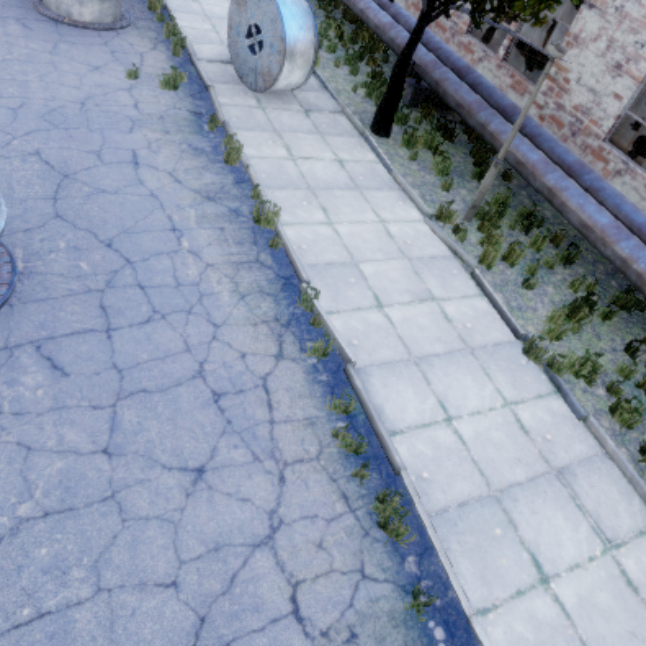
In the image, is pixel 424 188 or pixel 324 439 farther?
pixel 424 188

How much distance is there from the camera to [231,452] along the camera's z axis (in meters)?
5.56

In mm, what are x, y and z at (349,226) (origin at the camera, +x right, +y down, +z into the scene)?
(470, -1668, 8937)

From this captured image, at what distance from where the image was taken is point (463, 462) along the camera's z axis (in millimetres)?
6169

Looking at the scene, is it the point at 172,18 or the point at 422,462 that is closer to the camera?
the point at 422,462

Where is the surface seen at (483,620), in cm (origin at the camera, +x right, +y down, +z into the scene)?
(154, 282, 498)

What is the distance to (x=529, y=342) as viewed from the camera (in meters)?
7.60

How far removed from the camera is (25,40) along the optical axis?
34.6 feet

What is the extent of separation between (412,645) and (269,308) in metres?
4.20

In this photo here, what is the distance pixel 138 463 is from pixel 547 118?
13.1 m

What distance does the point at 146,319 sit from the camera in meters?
6.48

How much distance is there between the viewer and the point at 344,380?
658 cm

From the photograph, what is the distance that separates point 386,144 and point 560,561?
8.91 metres

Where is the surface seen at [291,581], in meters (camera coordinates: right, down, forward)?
(-0.27, 2.33, 4.83)

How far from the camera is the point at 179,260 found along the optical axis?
733 centimetres

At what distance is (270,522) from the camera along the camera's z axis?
16.9 ft

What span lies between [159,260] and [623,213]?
8250 mm

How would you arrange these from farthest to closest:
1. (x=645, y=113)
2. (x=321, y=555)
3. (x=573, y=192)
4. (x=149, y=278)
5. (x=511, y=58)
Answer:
(x=511, y=58)
(x=645, y=113)
(x=573, y=192)
(x=149, y=278)
(x=321, y=555)

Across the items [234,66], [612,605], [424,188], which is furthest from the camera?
[234,66]

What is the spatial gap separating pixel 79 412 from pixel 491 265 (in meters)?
6.74

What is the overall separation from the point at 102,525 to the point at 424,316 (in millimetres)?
4981

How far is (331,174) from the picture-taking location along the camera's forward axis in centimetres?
1000
